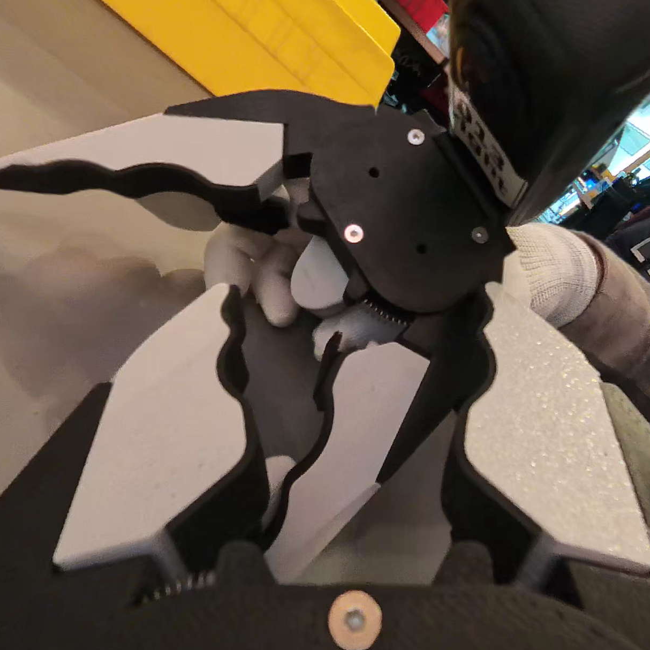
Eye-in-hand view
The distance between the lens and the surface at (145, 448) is 7.7 cm.
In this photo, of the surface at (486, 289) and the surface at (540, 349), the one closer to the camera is the surface at (540, 349).
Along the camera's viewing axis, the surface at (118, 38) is 28.3 cm out.
